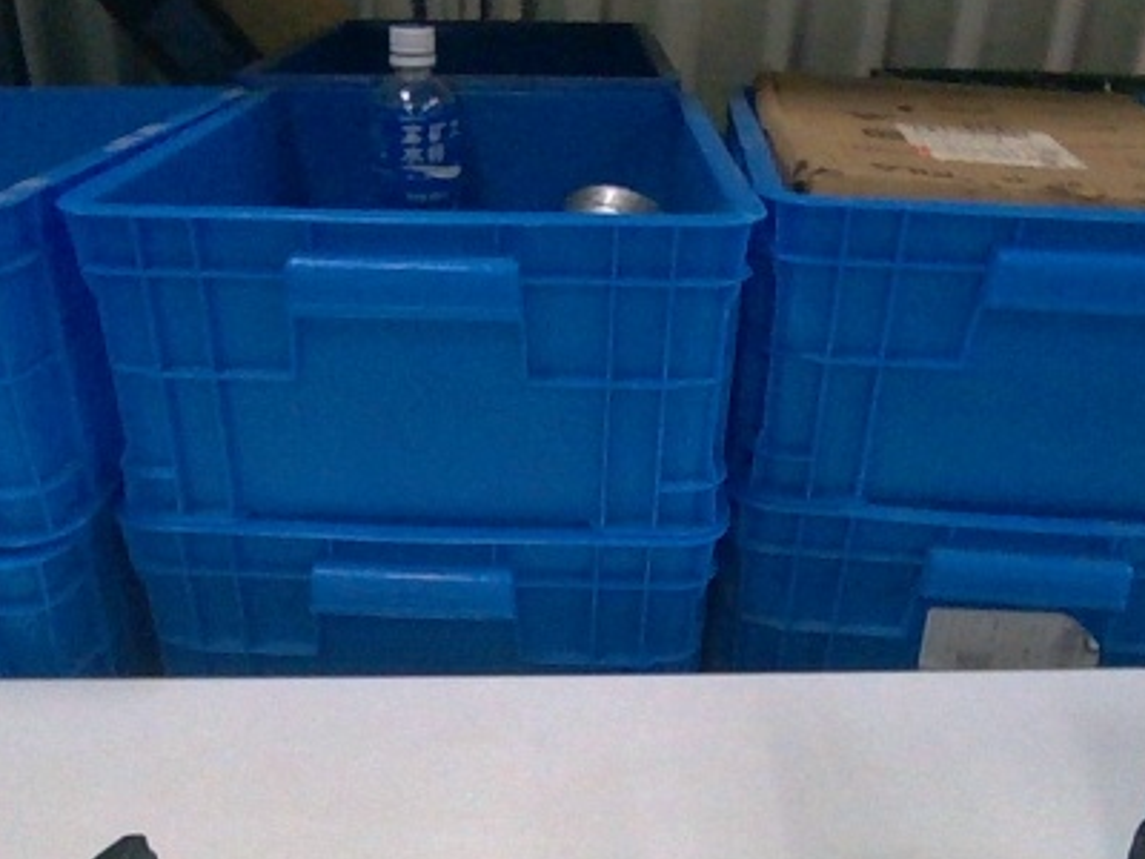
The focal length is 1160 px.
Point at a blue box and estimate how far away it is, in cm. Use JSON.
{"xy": [502, 362], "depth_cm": 54.1}
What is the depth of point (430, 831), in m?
0.48
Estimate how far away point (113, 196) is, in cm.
54.6
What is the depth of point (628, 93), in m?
0.86
